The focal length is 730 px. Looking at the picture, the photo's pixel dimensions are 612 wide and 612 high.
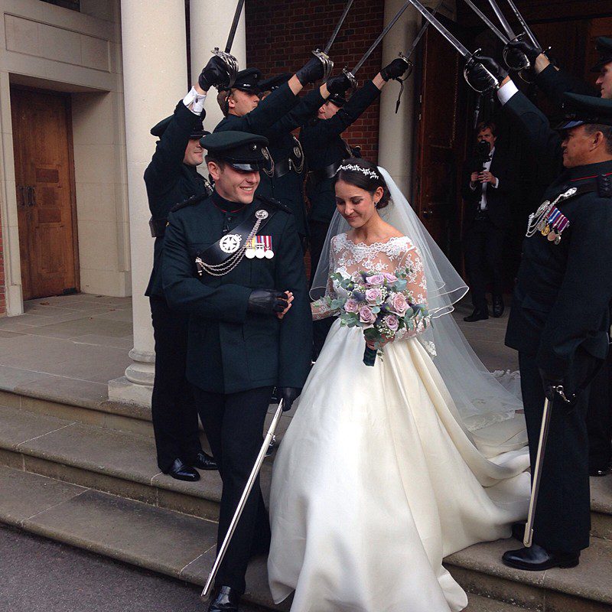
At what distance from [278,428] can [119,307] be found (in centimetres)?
476

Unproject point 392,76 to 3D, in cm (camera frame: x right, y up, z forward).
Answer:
(56, 150, 478)

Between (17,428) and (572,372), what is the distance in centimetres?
380

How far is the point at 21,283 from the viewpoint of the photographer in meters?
8.29

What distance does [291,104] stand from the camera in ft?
13.0

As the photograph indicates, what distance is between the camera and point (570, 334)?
2.88 meters

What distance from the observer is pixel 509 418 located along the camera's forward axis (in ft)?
14.5

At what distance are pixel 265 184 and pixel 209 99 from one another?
2.40 ft

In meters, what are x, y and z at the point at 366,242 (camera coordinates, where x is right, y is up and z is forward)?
(0.30, 0.31, 3.63)

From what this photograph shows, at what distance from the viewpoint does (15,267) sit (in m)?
8.20

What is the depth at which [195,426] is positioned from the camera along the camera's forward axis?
4250mm

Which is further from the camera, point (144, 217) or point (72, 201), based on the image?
point (72, 201)

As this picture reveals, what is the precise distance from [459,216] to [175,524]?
19.6 ft

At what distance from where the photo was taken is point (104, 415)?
5035 mm

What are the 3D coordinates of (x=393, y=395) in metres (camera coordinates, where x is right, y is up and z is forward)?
(0.40, -0.41, 3.33)

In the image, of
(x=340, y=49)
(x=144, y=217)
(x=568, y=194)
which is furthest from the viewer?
(x=340, y=49)

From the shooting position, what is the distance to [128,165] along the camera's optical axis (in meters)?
4.77

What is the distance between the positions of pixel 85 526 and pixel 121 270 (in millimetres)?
5735

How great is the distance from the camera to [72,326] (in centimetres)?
764

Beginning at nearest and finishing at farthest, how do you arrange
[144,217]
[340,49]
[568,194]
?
[568,194], [144,217], [340,49]

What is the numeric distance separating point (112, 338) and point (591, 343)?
16.5 ft

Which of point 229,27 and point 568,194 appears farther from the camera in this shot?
point 229,27

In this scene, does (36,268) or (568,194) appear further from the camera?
(36,268)
